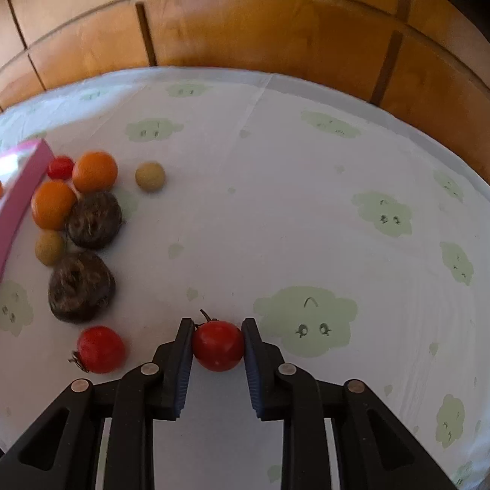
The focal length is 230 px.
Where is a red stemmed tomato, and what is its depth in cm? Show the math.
Location: (217, 339)
Opposite edges: (193, 334), (242, 356)
Size in pixels = sqrt((242 - 193)^2 + (356 - 334)^2) = 54 px
True size: about 2.5 cm
Distance = focal length * true size / size in pixels = 230 * 2.5 / 54 = 10.6 cm
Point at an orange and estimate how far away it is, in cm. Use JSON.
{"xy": [95, 170], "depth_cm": 14.7}
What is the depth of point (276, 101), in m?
0.214
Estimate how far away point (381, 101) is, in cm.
22.1
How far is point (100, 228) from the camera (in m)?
0.136
